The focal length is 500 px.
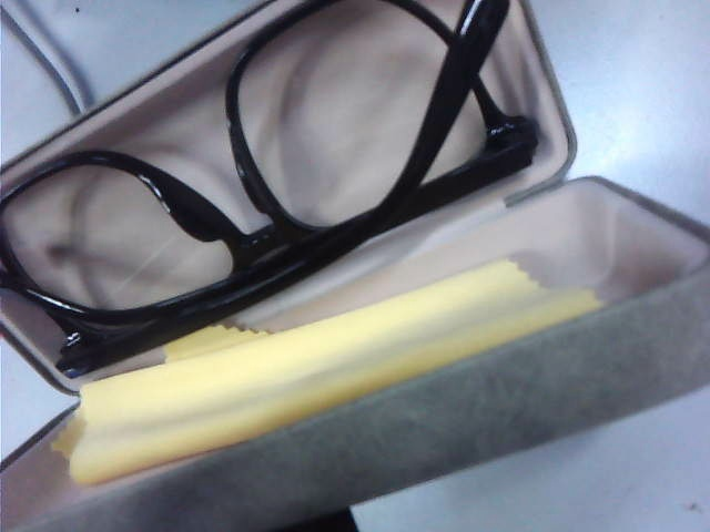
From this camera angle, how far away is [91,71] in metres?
0.18

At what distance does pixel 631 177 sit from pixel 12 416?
212 mm

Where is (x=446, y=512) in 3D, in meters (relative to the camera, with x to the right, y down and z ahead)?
(0.022, 0.064, 0.130)

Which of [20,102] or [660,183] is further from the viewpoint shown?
[20,102]

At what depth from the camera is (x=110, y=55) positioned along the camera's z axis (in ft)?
0.58

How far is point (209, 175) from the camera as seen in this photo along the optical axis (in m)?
0.14

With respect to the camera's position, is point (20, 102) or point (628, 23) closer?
point (628, 23)

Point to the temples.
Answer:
(444, 112)

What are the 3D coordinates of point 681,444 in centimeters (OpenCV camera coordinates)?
(7.2, 4.1, 11.4)

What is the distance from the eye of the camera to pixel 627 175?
121 mm

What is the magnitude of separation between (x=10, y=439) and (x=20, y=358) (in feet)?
0.10

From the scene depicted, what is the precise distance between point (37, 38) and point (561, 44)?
0.611 ft

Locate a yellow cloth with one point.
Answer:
(310,366)

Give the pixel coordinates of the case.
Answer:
(466, 410)

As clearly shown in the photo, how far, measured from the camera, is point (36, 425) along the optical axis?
177 millimetres

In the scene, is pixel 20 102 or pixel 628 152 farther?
pixel 20 102

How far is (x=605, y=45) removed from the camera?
125 millimetres

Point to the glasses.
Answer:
[276,221]

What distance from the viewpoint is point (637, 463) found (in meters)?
0.12

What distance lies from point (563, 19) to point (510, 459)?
11.1cm

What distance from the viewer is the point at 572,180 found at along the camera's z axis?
125 mm
